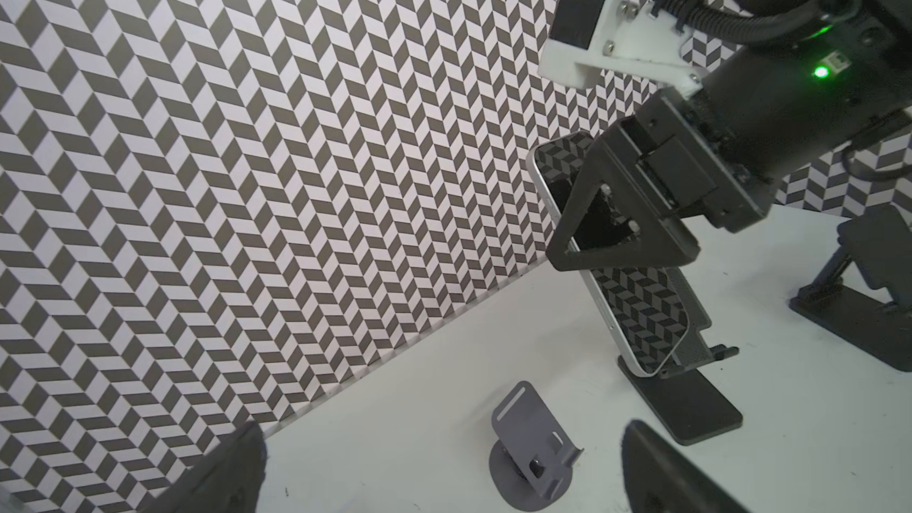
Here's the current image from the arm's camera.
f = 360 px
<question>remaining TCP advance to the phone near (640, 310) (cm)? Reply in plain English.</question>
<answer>Along where the gripper points, the separation between its tips and the phone near (640, 310) is 11.5 cm.</answer>
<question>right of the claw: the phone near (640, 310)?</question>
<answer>yes</answer>
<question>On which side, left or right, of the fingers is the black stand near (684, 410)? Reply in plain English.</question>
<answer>To center on the black stand near (684, 410), the arm must translate right.</answer>
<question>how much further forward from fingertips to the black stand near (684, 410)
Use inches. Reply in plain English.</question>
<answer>The remaining forward travel before the fingers are even with the black stand near (684, 410) is 7.4 in.</answer>
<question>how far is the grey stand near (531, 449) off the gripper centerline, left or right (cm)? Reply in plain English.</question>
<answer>The left/right displacement of the grey stand near (531, 449) relative to the tool tip is 9.6 cm to the right.</answer>
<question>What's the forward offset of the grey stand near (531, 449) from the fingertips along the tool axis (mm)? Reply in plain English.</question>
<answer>Projected onto the approach axis, the distance from the fingertips to the grey stand near (531, 449) comes to 152 mm.</answer>
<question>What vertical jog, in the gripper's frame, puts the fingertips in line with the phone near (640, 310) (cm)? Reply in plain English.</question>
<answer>The TCP, moving up or down in gripper coordinates to center on the phone near (640, 310), needs to go 5.7 cm down.</answer>
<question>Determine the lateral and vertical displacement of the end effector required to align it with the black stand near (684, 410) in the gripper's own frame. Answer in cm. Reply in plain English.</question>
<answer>In the gripper frame, pointing the fingers straight at the black stand near (684, 410) calls for a shift of 26.2 cm to the right and 23.8 cm down.</answer>
